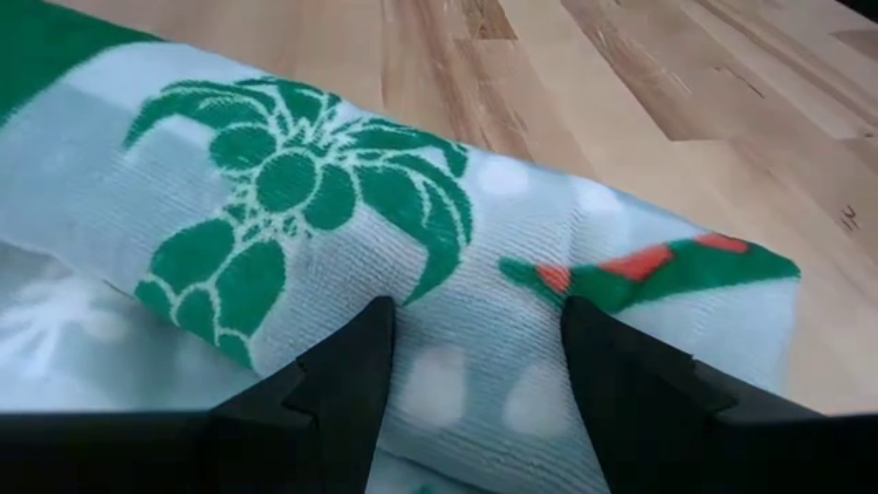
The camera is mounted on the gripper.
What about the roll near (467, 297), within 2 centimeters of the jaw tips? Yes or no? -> yes
